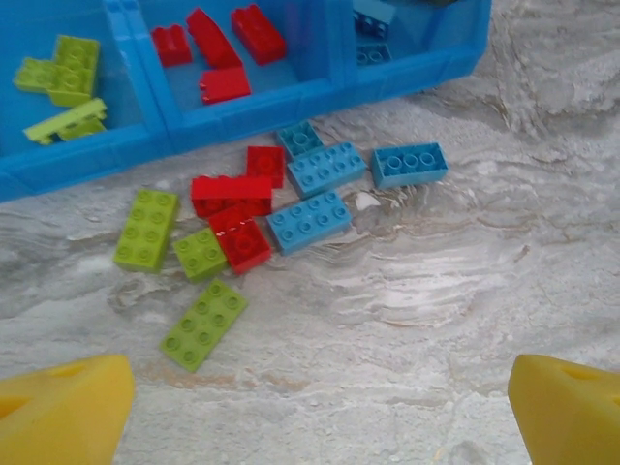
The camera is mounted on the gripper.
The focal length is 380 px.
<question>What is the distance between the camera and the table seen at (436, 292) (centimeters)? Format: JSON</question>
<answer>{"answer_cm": 31.8}</answer>
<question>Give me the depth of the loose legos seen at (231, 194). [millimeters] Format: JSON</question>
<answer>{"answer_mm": 301}</answer>
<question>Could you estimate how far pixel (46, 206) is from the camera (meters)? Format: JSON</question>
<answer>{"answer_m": 0.313}</answer>
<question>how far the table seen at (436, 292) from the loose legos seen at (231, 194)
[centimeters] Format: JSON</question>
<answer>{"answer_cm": 18.7}</answer>
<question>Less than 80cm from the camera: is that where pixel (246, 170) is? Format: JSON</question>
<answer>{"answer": true}</answer>
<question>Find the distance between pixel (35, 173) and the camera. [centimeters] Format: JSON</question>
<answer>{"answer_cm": 27.5}</answer>
